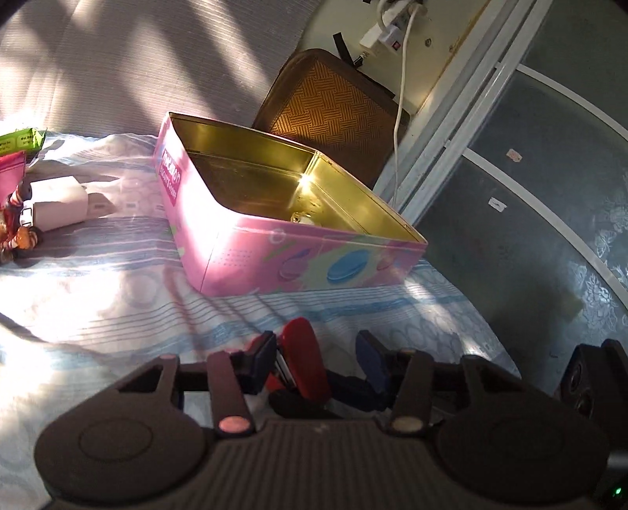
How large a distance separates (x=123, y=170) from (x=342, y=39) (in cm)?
43.0

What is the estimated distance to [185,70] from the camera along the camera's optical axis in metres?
0.326

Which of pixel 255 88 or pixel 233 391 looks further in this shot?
pixel 255 88

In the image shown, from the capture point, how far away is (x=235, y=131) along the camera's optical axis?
1.408 ft

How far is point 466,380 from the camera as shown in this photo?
0.077 m

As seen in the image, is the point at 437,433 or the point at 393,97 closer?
the point at 437,433

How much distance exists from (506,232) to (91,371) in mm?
670

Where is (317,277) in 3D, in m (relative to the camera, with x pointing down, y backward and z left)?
(0.007, -0.277, 0.003)

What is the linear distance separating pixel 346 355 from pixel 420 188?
0.540 metres

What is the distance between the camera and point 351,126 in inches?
21.49

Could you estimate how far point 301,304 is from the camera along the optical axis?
262 mm

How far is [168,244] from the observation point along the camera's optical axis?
23.0 centimetres

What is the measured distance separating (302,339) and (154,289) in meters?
0.111

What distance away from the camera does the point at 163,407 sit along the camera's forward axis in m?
0.060

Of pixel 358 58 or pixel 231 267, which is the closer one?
pixel 231 267

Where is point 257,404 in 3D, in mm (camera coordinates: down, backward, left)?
(81, -161, 39)

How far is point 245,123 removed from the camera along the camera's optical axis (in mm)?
446
